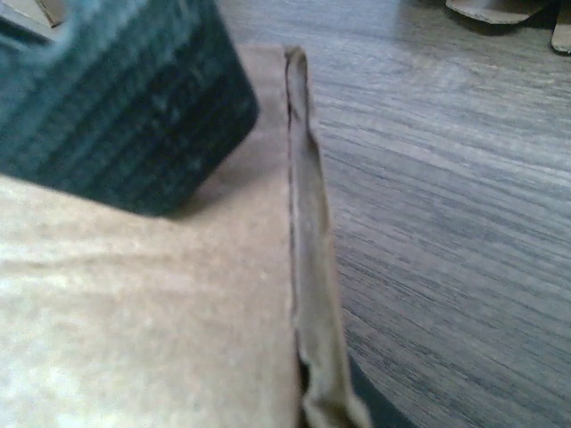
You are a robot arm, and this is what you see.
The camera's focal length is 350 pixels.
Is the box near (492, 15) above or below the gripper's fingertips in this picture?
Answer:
Above
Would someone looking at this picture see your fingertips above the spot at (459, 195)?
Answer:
No
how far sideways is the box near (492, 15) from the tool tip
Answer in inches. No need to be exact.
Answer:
Right by 4 in
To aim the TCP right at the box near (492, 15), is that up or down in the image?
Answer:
Up
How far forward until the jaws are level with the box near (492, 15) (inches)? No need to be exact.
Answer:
5 in
